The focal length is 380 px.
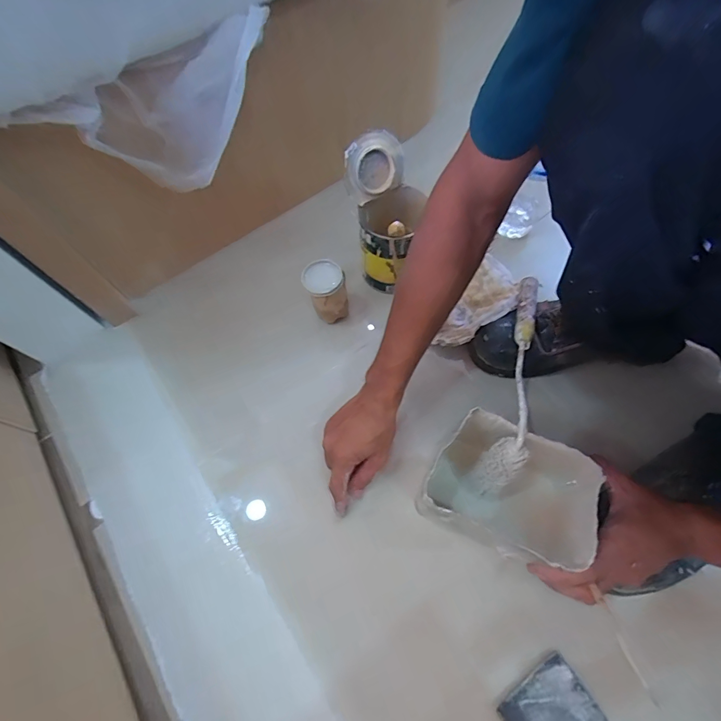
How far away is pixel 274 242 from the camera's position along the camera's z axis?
2.310 feet

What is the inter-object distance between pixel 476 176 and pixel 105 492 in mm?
598

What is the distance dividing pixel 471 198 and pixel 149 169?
406 mm

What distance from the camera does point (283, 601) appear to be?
48.0 cm

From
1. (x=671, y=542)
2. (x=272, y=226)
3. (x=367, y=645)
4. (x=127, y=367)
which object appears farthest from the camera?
(x=272, y=226)

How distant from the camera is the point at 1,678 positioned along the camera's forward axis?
1.169ft

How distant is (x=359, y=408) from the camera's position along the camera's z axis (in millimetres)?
472

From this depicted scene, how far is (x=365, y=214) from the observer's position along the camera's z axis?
0.55 metres

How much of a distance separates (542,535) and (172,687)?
45.0 cm

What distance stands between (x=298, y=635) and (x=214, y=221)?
0.61 m

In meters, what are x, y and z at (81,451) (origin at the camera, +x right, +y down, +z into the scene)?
(-0.400, 0.130, 0.549)

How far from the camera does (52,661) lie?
0.38m

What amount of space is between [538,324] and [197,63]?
0.50 m

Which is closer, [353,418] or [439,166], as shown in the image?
[353,418]

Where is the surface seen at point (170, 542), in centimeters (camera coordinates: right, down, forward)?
(-24.7, 23.7, 49.8)

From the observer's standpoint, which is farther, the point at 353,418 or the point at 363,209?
the point at 363,209

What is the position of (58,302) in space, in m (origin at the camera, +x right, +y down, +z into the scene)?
(-0.426, -0.082, 0.539)

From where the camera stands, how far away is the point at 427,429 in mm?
539

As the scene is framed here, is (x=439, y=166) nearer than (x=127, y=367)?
No

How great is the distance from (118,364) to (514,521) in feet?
2.04

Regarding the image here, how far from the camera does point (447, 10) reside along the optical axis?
679 millimetres

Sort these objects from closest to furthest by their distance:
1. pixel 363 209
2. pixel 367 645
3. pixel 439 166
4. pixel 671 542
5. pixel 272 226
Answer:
pixel 671 542 → pixel 367 645 → pixel 363 209 → pixel 272 226 → pixel 439 166

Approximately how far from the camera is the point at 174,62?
447 millimetres
